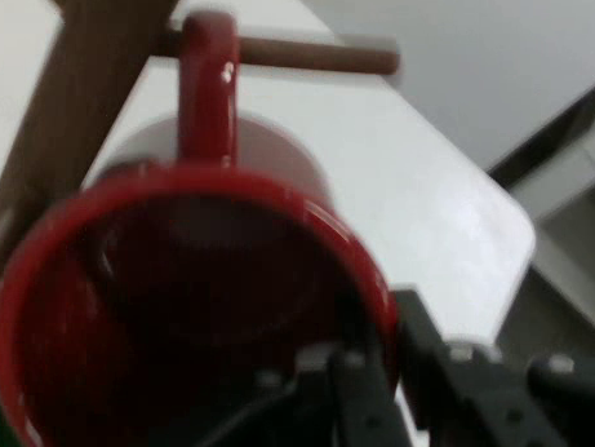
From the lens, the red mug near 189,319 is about 9.6 inches away.
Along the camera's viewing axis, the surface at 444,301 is 24.2 inches out.
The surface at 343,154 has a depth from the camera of 25.0 inches.
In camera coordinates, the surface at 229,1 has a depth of 25.6 inches.
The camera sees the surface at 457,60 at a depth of 37.3 inches.
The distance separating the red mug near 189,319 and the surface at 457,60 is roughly 30.4 inches.
